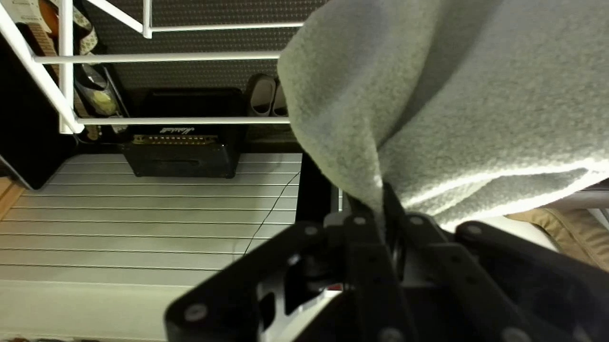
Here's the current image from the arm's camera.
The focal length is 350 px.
Quick one: the spot at column 270, row 143 or the spot at column 169, row 256, which is farther out from the camera? The spot at column 270, row 143, I'd say.
Give me the depth of the pale grey jersey at pixel column 513, row 104. Answer in feet. Approximately 0.4ft.
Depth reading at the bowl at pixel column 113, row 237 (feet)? I can't see the bowl here.
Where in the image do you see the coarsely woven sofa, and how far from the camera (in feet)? The camera can't see the coarsely woven sofa from here.
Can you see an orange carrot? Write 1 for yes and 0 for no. 0
camera to the spot at column 510, row 119 distance pls
Answer in feet. 0.4ft, roughly.
